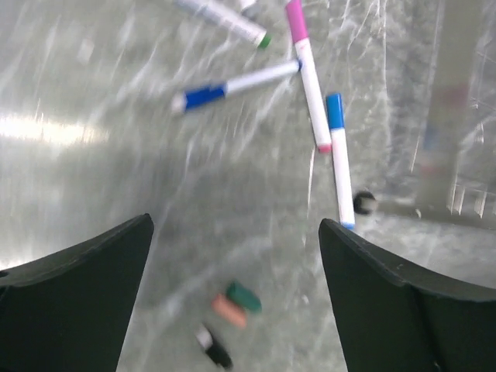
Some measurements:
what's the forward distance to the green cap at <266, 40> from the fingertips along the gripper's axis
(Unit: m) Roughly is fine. 0.15 m.
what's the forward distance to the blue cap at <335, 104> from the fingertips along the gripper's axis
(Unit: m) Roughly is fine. 0.14 m.
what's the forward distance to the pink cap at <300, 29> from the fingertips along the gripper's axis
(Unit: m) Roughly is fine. 0.17 m.
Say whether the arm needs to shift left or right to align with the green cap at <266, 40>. Right.
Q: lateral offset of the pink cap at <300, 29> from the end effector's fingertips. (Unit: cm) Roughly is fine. 5 cm to the right.
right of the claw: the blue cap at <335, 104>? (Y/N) Y.
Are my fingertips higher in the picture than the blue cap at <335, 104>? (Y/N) N.
